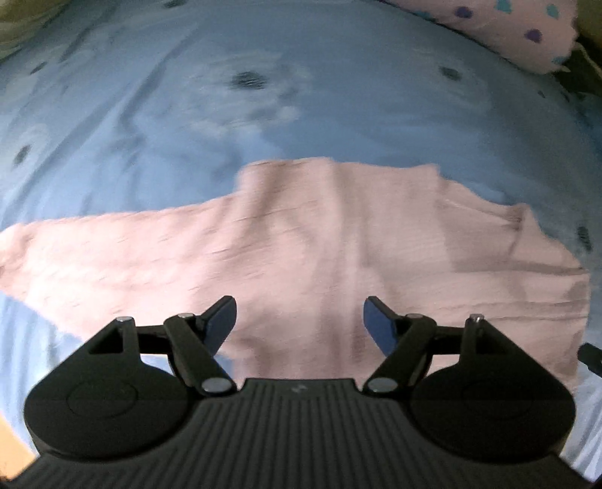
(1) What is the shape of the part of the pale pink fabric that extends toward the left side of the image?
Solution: A long, narrow strip
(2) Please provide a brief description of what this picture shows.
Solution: A black two-fingered gripper is positioned above a crumpled pale pink piece of fabric lying on a blue sheet, with part of a patterned pink item visible at the top right.
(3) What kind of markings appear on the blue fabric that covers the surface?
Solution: Pale flower-like shapes with dark centres
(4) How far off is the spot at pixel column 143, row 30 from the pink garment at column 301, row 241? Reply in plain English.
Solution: Looks like 0.494 m.
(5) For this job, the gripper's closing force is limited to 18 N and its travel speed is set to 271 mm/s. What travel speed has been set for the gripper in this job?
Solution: 271 mm/s
